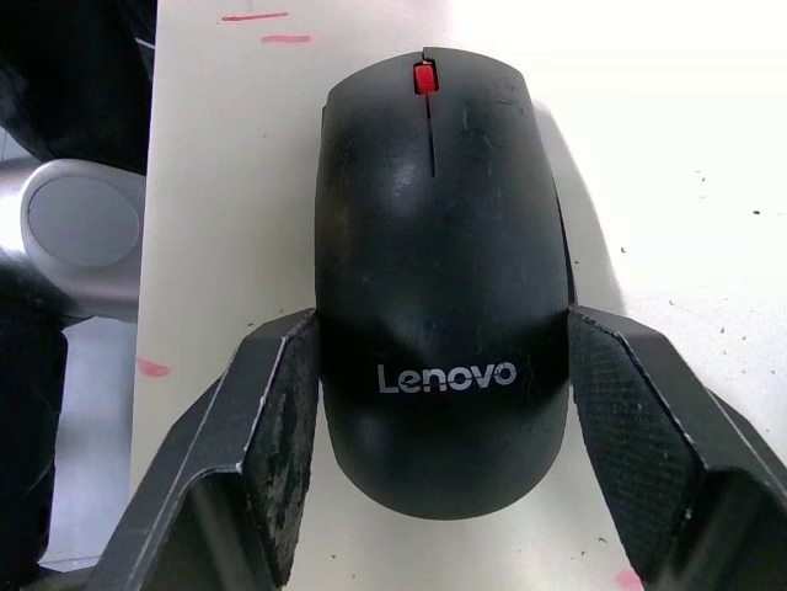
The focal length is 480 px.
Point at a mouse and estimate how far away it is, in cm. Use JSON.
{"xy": [444, 289], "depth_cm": 8.9}
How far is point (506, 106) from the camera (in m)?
0.111
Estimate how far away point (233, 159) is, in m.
0.145
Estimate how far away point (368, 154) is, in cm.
10.4
